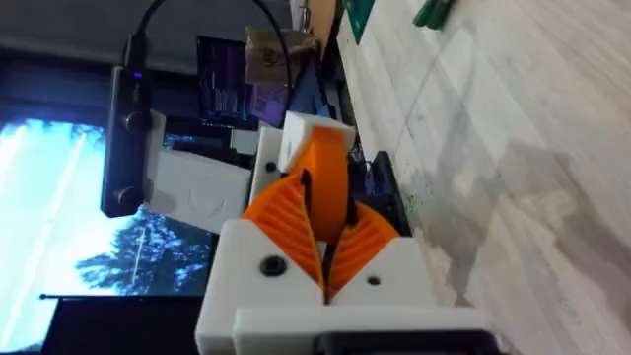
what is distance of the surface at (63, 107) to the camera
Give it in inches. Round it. Roughly 96 inches
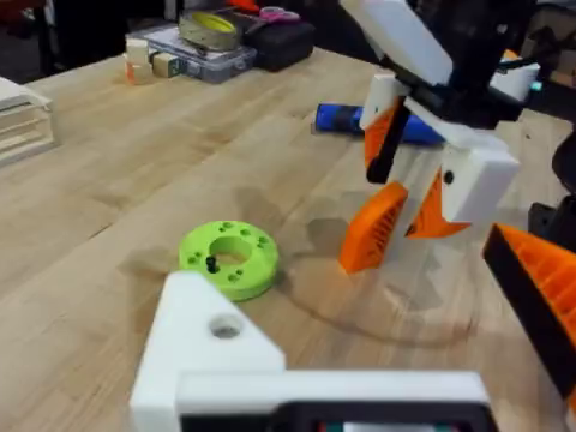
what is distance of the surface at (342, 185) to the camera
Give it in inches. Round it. Roughly 21 inches
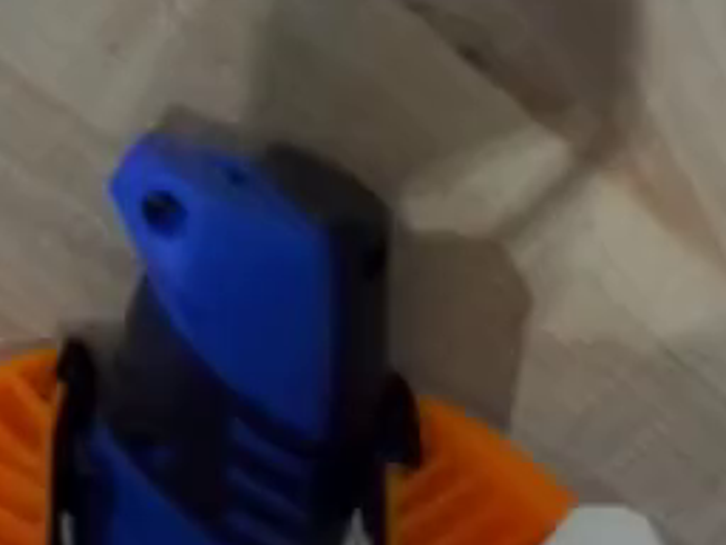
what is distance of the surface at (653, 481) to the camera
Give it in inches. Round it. Roughly 9 inches
